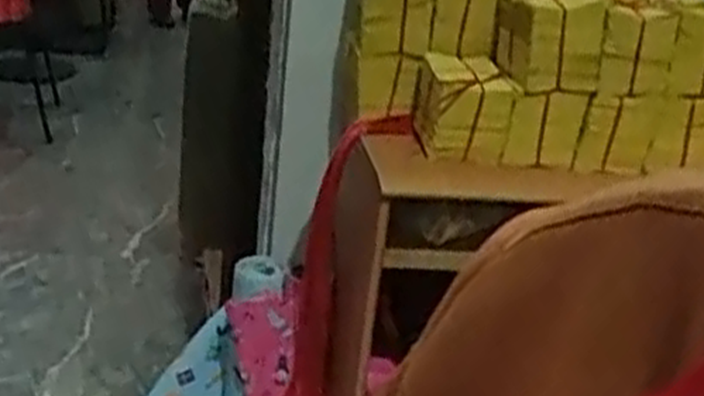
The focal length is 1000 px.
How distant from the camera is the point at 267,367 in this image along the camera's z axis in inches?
78.44

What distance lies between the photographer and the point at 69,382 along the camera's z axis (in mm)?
2543

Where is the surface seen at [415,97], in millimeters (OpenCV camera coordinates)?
(112, -177, 1784)

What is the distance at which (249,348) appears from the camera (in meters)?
1.983

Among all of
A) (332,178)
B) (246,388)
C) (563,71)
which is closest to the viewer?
(563,71)

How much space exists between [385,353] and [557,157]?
459 millimetres

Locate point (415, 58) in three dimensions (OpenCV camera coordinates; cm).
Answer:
(11.3, -25.0, 180.4)

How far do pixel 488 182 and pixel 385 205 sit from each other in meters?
0.205

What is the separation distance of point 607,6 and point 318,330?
0.807 m

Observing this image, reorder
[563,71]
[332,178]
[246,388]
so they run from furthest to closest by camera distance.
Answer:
[246,388] → [332,178] → [563,71]

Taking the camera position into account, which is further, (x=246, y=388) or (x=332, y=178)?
(x=246, y=388)

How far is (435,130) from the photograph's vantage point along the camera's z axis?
170.0 cm

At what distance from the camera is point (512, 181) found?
5.610 feet

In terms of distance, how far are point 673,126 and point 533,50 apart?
291mm

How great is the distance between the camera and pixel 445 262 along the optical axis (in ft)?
5.838

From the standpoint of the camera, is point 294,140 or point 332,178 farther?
point 294,140

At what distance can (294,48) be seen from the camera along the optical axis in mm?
2025

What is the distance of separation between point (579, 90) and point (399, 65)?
320 millimetres

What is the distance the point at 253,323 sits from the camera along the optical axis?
1986 millimetres

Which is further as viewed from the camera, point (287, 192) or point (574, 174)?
point (287, 192)

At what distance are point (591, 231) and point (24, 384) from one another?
2.451 m

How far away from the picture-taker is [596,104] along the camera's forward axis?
1.704 metres

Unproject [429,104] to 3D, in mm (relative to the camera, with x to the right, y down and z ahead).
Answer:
(132, -158, 1714)
